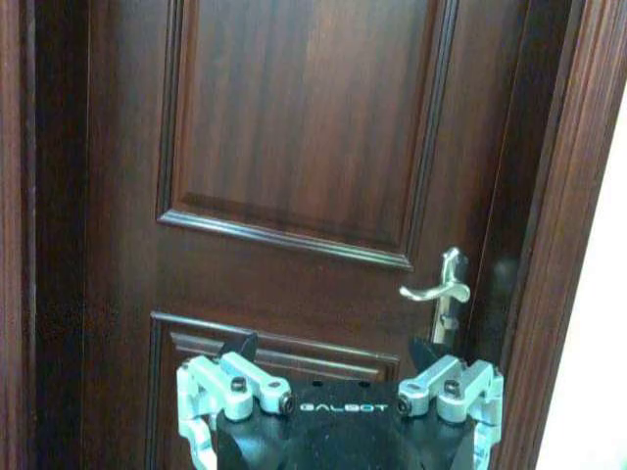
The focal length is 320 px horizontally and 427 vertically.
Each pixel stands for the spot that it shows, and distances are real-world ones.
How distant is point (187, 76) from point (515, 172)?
539 mm

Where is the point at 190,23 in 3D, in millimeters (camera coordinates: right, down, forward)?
(-207, -259, 517)

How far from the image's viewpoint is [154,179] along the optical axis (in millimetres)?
540

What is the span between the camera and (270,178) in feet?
1.81

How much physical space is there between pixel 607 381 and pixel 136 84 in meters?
0.82

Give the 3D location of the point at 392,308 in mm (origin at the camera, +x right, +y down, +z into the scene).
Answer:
(134, 99, 576)

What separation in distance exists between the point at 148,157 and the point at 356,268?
1.250 ft

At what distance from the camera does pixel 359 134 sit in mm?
544

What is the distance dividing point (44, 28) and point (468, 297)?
2.250 ft

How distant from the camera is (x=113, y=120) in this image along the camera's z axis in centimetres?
52.5

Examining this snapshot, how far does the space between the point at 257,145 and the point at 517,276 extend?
43.9cm

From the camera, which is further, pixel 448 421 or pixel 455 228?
pixel 455 228

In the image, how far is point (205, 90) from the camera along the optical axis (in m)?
0.53

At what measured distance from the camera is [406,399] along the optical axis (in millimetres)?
132

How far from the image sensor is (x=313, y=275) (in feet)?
1.86

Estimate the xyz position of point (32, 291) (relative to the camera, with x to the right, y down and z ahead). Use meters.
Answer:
(-0.410, 0.060, 0.457)

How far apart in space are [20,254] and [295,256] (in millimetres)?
392

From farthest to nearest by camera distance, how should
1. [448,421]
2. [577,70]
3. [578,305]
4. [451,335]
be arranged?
[451,335], [578,305], [577,70], [448,421]

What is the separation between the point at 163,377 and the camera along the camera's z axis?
585 millimetres

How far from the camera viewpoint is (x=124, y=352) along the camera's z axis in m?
0.58

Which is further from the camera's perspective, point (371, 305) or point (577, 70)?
point (371, 305)

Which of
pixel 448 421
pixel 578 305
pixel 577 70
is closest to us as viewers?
pixel 448 421

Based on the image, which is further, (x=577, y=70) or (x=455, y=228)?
(x=455, y=228)
